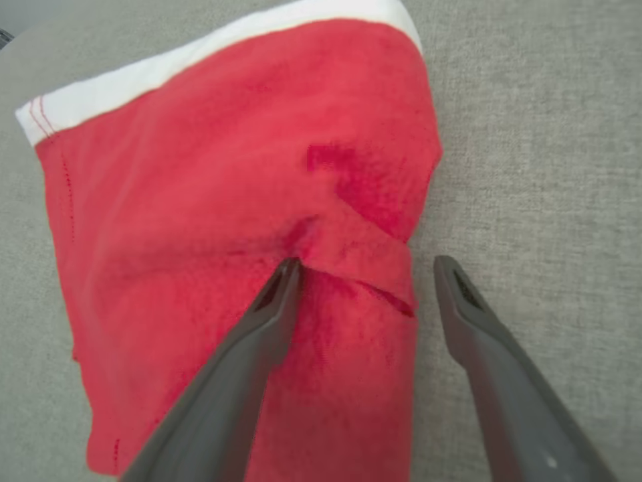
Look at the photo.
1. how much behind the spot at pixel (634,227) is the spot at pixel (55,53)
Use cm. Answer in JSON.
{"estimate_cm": 20.4}
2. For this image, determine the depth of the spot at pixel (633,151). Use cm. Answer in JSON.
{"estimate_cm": 9.2}
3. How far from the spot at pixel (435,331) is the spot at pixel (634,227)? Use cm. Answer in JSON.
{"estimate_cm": 6.7}
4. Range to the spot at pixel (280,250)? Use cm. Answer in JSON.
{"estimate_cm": 10.1}
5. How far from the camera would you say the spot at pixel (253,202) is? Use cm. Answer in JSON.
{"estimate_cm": 9.7}
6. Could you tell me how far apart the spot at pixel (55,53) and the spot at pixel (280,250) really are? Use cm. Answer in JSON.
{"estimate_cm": 32.8}
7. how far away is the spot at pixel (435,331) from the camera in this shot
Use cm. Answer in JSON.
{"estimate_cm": 10.3}
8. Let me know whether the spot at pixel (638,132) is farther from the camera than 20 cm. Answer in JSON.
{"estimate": false}
